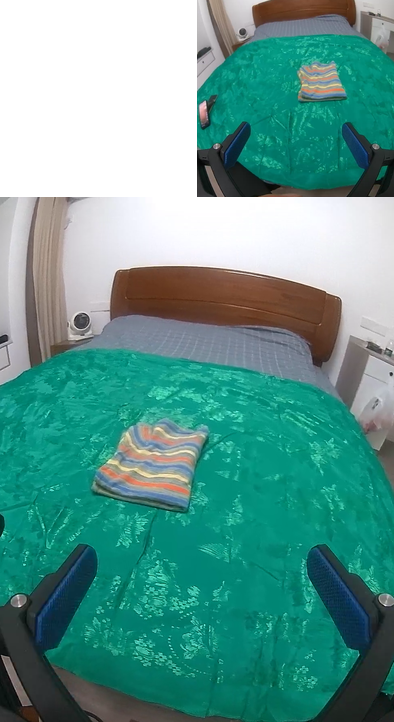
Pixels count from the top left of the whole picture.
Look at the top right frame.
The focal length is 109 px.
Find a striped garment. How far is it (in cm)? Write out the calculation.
Location: (321, 81)
Edge pixels: (300, 82), (339, 79)
Apparent size = sqrt((339 - 300)^2 + (82 - 79)^2) = 39 px
Actual size: about 16.8 cm
Depth = focal length * actual size / apparent size = 109 * 16.8 / 39 = 47.0 cm
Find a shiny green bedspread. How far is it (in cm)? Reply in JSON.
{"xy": [279, 97], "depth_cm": 43.7}
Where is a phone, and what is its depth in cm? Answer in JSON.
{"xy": [203, 113], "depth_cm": 39.9}
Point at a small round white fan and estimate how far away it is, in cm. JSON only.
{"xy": [242, 32], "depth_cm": 173.7}
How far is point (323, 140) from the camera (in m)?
0.288
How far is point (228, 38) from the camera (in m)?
1.743
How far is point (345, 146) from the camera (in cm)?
26.0
